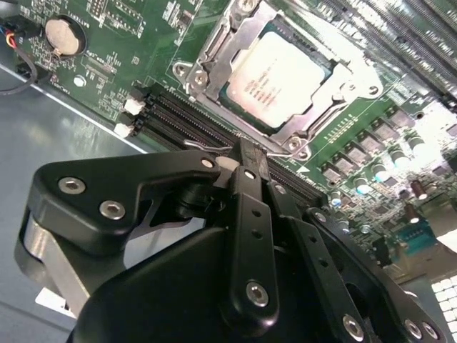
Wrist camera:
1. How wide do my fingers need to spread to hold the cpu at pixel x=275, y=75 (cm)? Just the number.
4.6
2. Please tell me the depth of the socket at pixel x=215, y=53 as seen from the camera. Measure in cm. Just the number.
15.4
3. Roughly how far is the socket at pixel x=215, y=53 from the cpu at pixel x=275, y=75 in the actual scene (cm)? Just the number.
3.5
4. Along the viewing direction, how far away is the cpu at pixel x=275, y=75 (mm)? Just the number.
154
